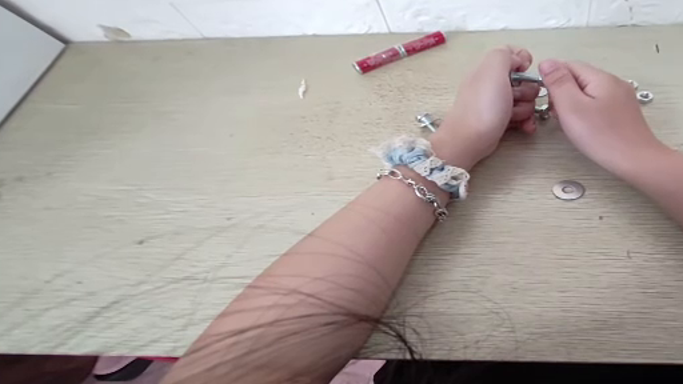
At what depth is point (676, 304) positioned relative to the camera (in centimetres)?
20.2

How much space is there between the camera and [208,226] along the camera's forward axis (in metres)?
0.376

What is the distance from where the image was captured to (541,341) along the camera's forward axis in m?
0.222

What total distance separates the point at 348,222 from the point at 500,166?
13.4 cm

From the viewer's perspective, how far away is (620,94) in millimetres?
240

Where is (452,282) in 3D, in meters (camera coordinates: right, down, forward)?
(0.069, 0.078, 0.268)

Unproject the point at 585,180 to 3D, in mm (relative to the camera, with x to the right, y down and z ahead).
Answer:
(173, -14, 277)

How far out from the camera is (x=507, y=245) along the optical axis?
26.9cm

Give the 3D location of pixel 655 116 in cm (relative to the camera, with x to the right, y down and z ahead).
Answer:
(24.5, -8.5, 29.0)

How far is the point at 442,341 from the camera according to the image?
0.247m

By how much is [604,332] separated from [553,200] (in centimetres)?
12.3

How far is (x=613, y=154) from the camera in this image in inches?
9.40

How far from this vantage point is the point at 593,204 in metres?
0.263

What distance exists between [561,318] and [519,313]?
0.026 metres

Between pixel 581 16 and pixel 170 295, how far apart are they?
467 millimetres

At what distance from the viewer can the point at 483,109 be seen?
0.894 ft
